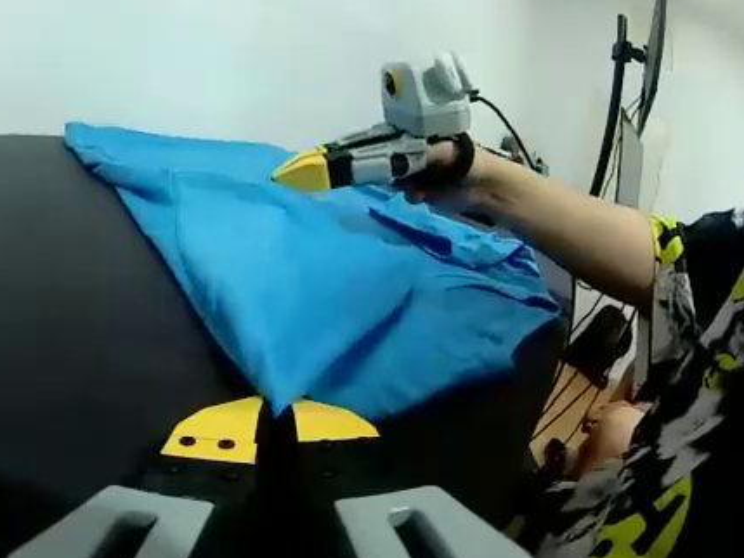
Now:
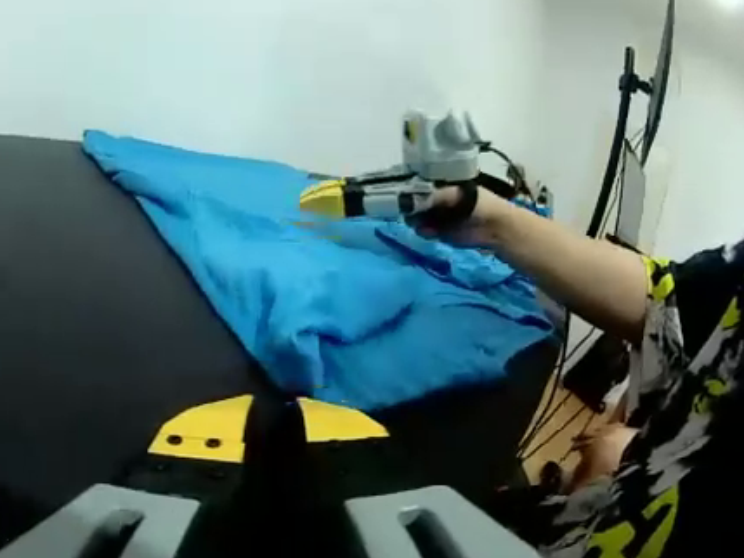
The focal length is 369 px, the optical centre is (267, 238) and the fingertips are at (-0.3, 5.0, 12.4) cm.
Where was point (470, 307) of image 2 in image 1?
[473, 289]
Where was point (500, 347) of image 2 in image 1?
[506, 333]
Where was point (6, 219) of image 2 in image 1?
out of view
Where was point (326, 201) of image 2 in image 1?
[309, 172]
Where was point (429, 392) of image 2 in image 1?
[435, 391]
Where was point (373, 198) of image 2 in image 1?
[362, 163]
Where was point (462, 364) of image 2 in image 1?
[468, 358]
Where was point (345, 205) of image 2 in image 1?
[331, 174]
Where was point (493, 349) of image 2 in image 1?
[499, 336]
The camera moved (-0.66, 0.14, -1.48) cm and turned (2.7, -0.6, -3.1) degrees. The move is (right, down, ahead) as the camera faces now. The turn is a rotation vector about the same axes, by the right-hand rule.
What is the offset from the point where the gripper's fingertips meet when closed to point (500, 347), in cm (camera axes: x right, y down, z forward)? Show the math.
Same point in image 1: (506, 333)
Lens distortion: too large to triangulate
Estimated depth: about 22.0 cm
Right of the camera: about 16.9 cm
Down from the camera: about 7.9 cm
From the fingertips = (right, down, depth) - fingertips = (16.9, 7.9, 22.0) - (-0.3, 5.0, 12.4) = (17.2, 2.9, 9.6) cm
Is that point where the fingertips would close? no
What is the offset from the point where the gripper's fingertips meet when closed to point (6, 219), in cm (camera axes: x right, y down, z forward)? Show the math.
Same point in image 1: out of view, so can't triangulate
Estimated depth: about 21.7 cm
Right of the camera: about -18.8 cm
Down from the camera: about -1.4 cm
From the fingertips = (right, down, depth) - fingertips = (-18.8, -1.4, 21.7) - (-0.3, 5.0, 12.4) = (-18.5, -6.4, 9.3) cm
Is that point where the fingertips would close? no
